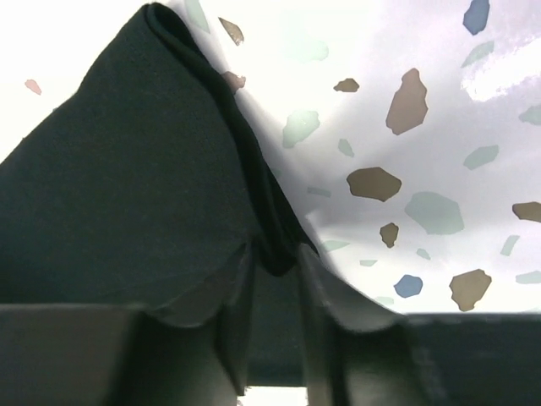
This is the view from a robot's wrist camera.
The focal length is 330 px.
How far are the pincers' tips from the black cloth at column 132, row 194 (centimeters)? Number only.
9

